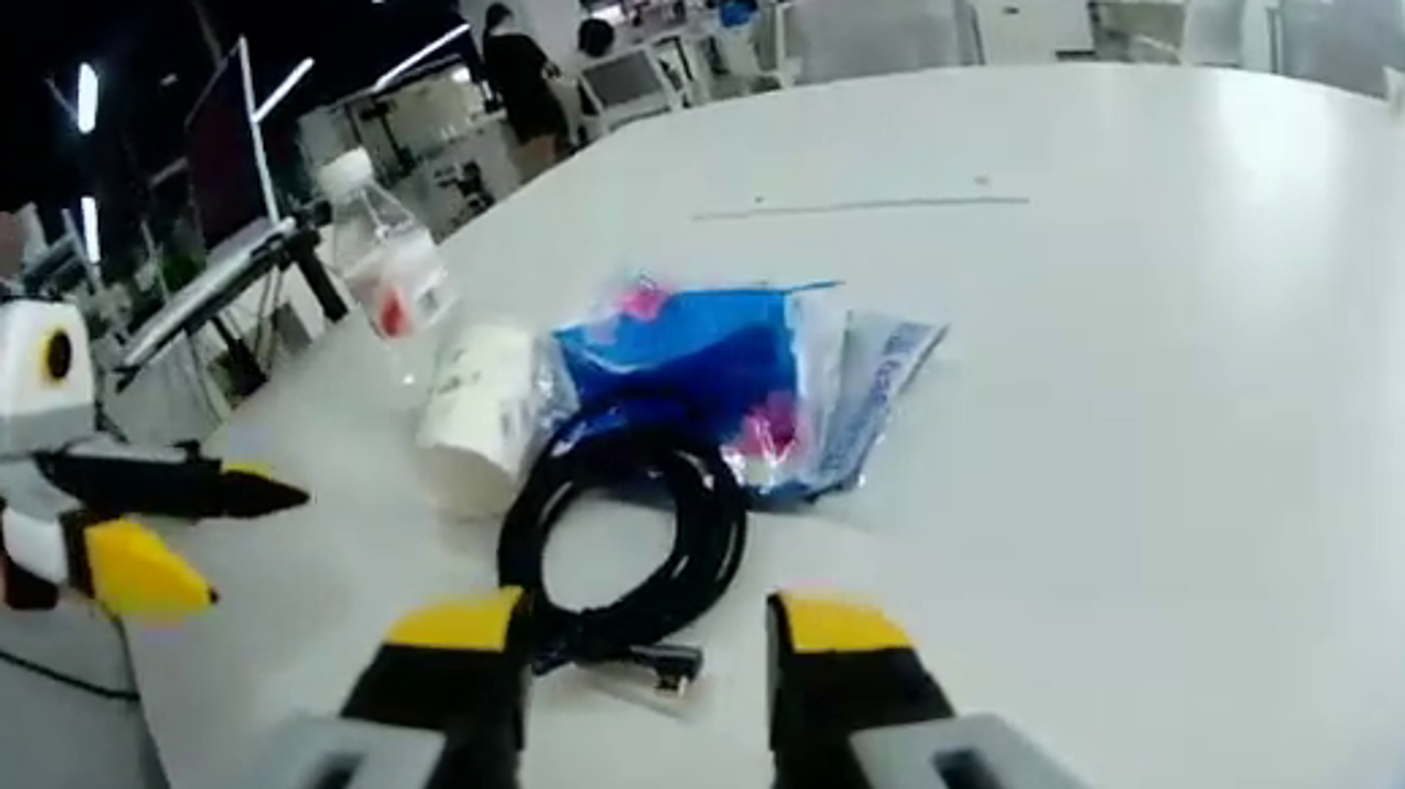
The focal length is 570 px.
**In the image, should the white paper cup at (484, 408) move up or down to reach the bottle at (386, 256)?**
up

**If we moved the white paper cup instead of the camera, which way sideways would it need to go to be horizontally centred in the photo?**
right

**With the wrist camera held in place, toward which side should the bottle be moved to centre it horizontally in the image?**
right

